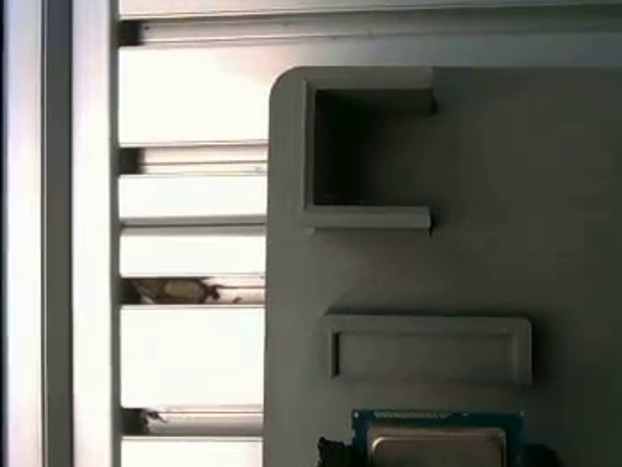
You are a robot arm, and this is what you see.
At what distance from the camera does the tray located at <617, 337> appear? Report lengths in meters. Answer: Roughly 0.193 meters from the viewpoint.
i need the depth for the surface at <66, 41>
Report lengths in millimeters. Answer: Somewhere near 226 millimeters.
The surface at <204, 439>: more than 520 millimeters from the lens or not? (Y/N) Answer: N
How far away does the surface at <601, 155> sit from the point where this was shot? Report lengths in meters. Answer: Estimated at 0.193 meters.
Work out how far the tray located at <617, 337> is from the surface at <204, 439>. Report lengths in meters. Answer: The distance is about 0.126 meters.
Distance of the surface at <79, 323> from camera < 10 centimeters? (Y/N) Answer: N
